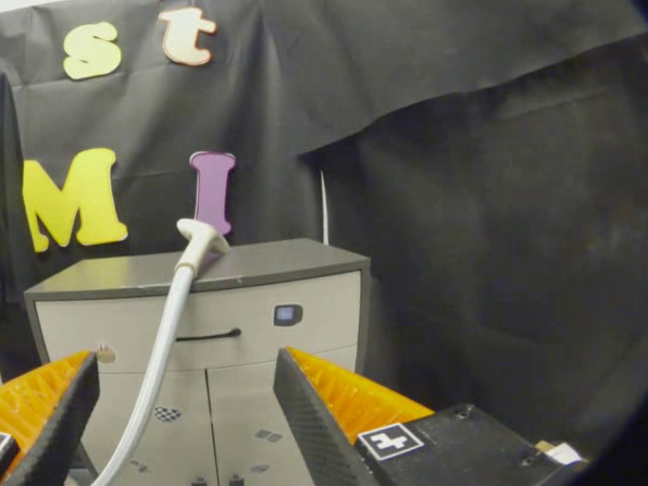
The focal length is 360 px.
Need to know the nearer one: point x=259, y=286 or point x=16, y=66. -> Point x=259, y=286 is closer to the camera.
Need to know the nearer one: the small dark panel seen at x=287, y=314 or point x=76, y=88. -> The small dark panel seen at x=287, y=314 is closer to the camera.
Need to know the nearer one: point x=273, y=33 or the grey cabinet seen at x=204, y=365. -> The grey cabinet seen at x=204, y=365 is closer to the camera.
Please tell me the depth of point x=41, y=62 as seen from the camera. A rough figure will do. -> 704 mm.
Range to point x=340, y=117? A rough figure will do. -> Roughly 833 mm from the viewpoint.
